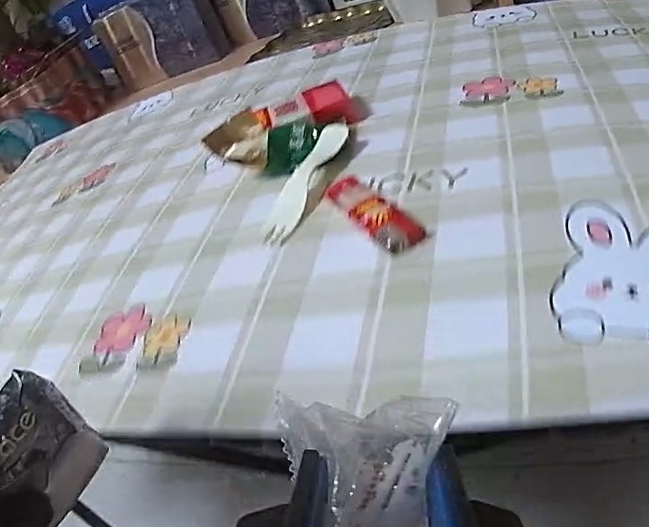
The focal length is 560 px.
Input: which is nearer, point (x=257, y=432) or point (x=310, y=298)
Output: Point (x=257, y=432)
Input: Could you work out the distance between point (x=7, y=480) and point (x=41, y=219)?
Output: ~17.8 inches
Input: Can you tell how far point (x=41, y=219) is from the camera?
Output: ~21.6 inches
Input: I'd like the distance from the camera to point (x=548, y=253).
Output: ~9.8 inches
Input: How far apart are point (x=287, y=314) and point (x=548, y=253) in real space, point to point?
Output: ~5.1 inches
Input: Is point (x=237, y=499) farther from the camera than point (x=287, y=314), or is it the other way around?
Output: Point (x=237, y=499)
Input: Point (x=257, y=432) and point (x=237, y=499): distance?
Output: ~25.1 inches
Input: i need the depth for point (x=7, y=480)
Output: ~6.2 inches
